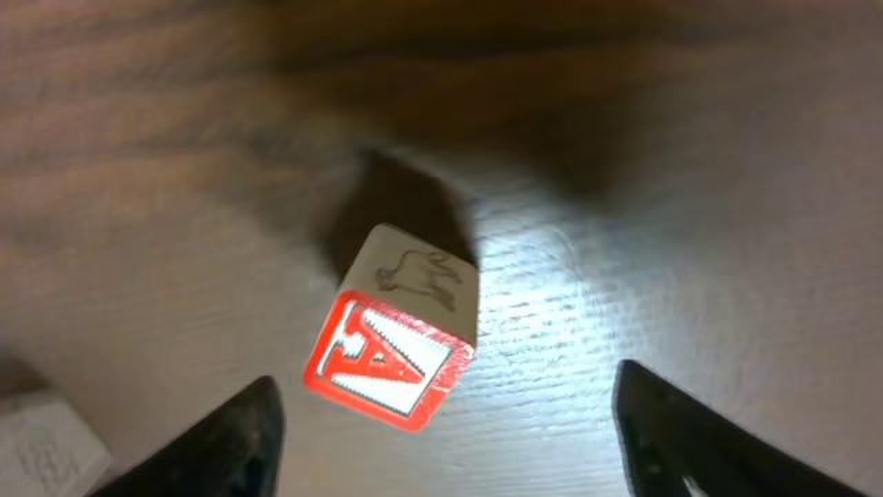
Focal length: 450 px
In the left-right direction, how far is the block at pixel (x=393, y=352) from the fingers? Answer in mm.
Roughly 8 millimetres left for the block at pixel (x=393, y=352).

What's the camera's distance to the block at pixel (x=393, y=352)? Answer in mm.
The camera is 90 millimetres from the block at pixel (x=393, y=352).

